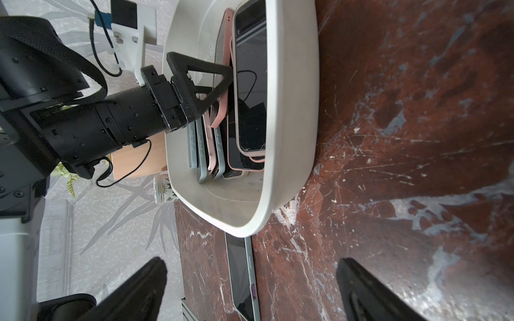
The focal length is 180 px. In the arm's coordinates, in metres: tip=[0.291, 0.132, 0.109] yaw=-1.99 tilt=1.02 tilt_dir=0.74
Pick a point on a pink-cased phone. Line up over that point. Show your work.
Pink-cased phone: pixel (216, 115)
Where the gripper would land: (354, 218)
Offset right in the picture ≈ -0.190 m
Offset up in the picture ≈ 0.096 m
Picture right, in the arm's axes = (cos(yaw), sin(yaw)) = (cos(-1.99), sin(-1.99)) = (-0.407, -0.913)
Picture up, in the arm's axes = (-sin(yaw), cos(yaw)) = (0.913, -0.407)
Move = offset right * picture right + offset up * picture up = -0.190 * (-0.407, -0.913) + 0.096 * (0.913, -0.407) = (0.165, 0.134) m
Goal = tip + move = (0.291, 0.132) + (0.165, 0.134) = (0.456, 0.266) m
Distance to move = sqrt(0.165^2 + 0.134^2) = 0.213 m
Lined up before the move (within 0.02 m)? 0.213 >= 0.02, so no
